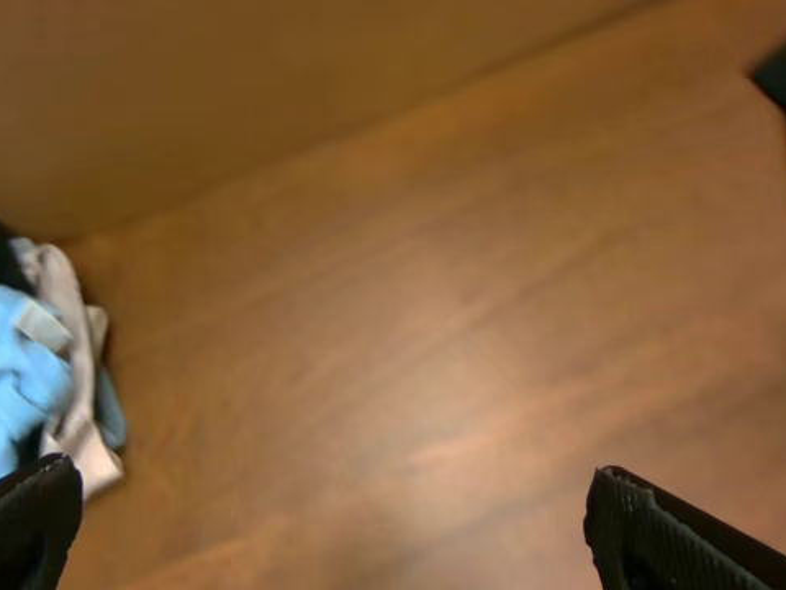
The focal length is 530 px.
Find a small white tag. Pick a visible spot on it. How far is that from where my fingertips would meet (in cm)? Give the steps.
Where the fingertips would meet: at (332, 485), depth: about 9.5 cm
Small white tag: at (43, 328), depth: about 43.2 cm
Ahead = object depth - fingertip depth = 43.2 - 9.5 = 33.7 cm
Right of the fingertips: about -24.0 cm
Down from the fingertips: about -0.8 cm
Distance = sqrt(ahead^2 + right^2 + down^2) = sqrt(33.7^2 + (-24.0)^2 + (-0.8)^2) = 41.4 cm
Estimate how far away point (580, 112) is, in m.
0.62
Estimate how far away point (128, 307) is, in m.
0.58
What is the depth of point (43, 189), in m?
0.52
